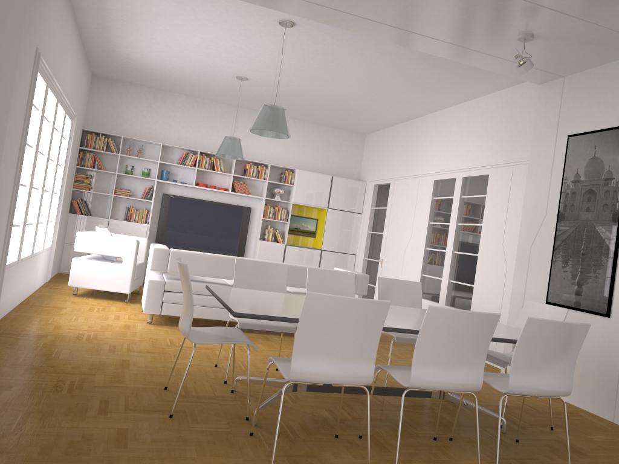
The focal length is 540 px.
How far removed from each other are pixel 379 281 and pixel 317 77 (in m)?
3.78

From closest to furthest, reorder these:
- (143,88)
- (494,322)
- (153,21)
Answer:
(494,322) < (153,21) < (143,88)

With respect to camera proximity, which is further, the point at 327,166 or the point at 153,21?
the point at 327,166

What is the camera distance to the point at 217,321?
6.67 m

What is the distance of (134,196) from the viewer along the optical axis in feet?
31.7

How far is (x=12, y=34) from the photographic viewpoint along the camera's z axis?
10.8 feet

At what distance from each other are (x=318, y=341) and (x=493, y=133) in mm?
5270

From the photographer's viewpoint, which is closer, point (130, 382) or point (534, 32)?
point (130, 382)

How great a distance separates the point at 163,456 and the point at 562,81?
213 inches

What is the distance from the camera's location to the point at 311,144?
10.8m

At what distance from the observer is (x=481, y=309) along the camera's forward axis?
6.80 m

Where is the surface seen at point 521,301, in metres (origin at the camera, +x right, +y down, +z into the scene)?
(2.34, 0.89, 5.90)

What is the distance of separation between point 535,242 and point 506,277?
757 mm

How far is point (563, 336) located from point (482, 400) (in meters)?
1.78

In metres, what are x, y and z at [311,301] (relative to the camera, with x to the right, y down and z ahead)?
(0.01, 0.40, 2.69)

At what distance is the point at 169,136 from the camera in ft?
32.6

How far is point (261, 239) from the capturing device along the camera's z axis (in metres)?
10.4

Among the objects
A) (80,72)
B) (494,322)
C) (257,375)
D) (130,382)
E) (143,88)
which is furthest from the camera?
(143,88)

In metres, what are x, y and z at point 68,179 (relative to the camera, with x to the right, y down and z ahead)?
(-3.80, -0.65, 8.43)

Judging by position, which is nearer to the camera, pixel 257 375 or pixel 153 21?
pixel 257 375

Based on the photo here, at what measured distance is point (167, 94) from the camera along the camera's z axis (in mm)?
9916

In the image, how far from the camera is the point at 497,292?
6562mm

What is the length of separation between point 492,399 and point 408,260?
401cm
